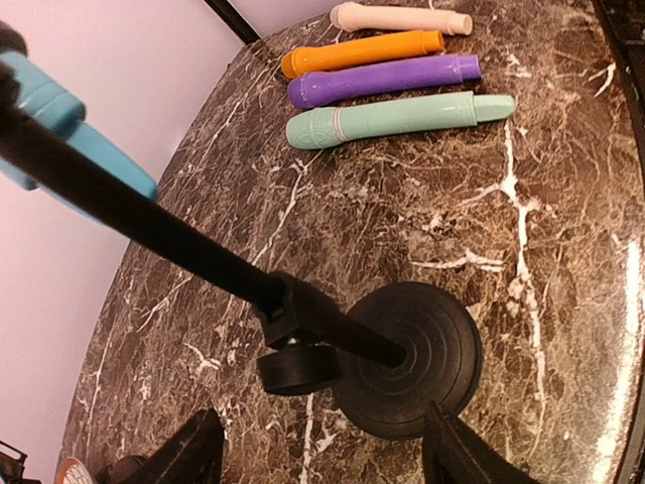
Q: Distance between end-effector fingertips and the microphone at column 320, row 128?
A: roughly 29.8 cm
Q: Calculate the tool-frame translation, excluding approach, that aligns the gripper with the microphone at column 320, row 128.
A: right 0.3 cm and up 5.6 cm
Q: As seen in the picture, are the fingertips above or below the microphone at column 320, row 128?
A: below
